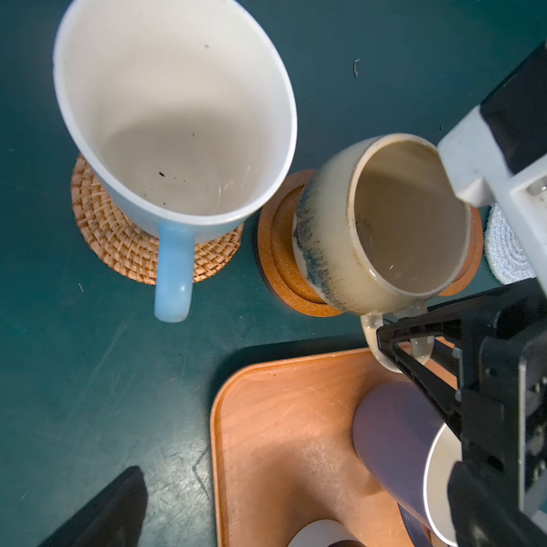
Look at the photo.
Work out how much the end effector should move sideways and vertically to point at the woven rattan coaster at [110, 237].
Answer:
0.116m left and 0.026m up to line up with the woven rattan coaster at [110, 237].
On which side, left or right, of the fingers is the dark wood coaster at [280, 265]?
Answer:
Going by the photo, left.
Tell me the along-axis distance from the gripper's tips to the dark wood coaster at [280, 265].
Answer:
It's 0.146m.
